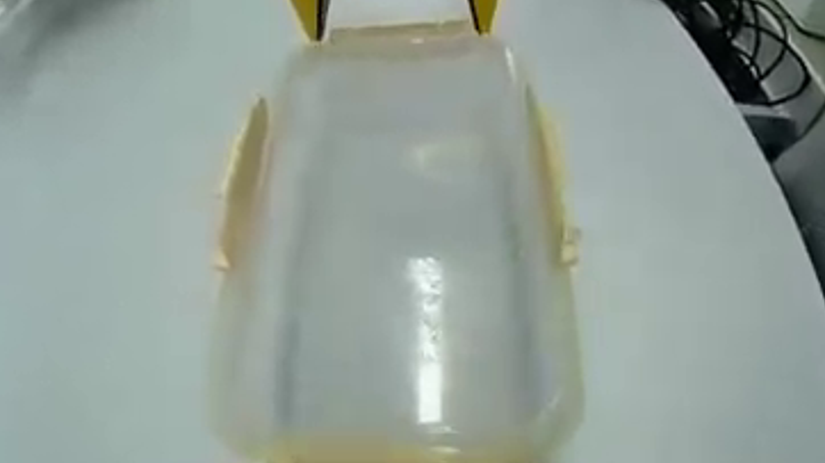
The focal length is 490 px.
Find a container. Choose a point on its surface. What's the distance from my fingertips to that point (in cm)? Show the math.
Where the fingertips would meet: at (398, 440), depth ≈ 12.4 cm
Container: at (395, 315), depth ≈ 21.0 cm
Forward = object depth − fingertip depth = 21.0 − 12.4 = 8.6 cm
Right of the fingertips ≈ -0.3 cm
Down from the fingertips ≈ -2.3 cm
Distance = √(forward² + right² + down²) = √(8.6² + (-0.3)² + (-2.3)²) = 8.9 cm
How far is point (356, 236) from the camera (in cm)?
23.2
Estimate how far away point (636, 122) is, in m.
0.26
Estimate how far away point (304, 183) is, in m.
0.25
